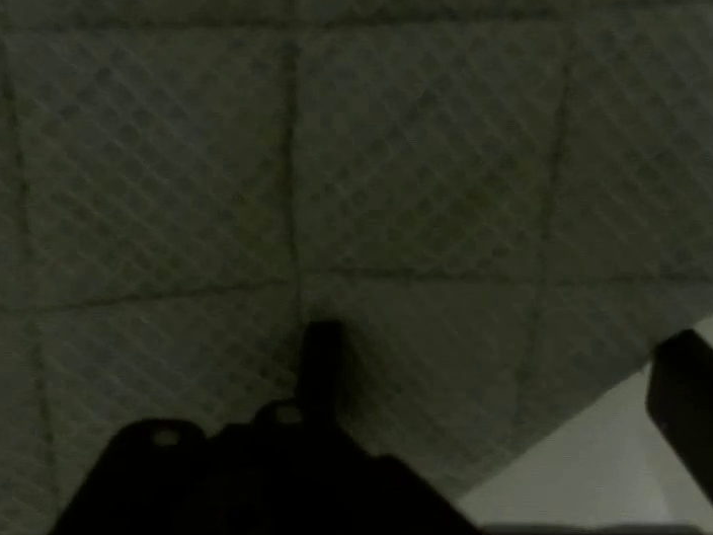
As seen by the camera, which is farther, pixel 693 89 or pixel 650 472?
pixel 650 472

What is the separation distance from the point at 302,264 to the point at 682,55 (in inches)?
3.22

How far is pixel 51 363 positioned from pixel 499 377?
92 millimetres

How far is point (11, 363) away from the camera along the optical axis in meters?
0.145

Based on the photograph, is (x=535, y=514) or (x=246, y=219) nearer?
(x=246, y=219)

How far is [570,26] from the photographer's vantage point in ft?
0.449

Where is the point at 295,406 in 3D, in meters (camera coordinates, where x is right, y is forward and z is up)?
(-0.010, 0.123, -0.023)

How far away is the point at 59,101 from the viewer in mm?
134

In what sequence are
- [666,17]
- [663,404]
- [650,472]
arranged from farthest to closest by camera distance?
[650,472] > [663,404] > [666,17]

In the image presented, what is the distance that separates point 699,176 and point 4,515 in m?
0.156

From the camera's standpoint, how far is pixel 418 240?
149 millimetres

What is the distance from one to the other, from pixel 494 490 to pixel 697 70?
0.111 meters

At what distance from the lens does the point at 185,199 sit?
14.1 cm

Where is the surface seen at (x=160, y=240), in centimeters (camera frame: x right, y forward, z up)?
(-3.7, 14.2, 0.5)

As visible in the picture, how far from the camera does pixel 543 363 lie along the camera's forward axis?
15.8 cm

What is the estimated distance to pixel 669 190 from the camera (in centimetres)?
14.5

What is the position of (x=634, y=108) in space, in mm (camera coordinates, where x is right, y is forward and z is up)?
(52, 141, 30)

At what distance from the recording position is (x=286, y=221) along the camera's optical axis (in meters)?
0.149

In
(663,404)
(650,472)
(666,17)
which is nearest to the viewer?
(666,17)

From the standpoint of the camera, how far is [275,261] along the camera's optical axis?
5.93 inches

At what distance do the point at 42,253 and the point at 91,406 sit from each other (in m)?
0.033

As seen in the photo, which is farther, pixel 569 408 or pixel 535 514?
pixel 535 514

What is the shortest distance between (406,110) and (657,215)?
5.4 centimetres
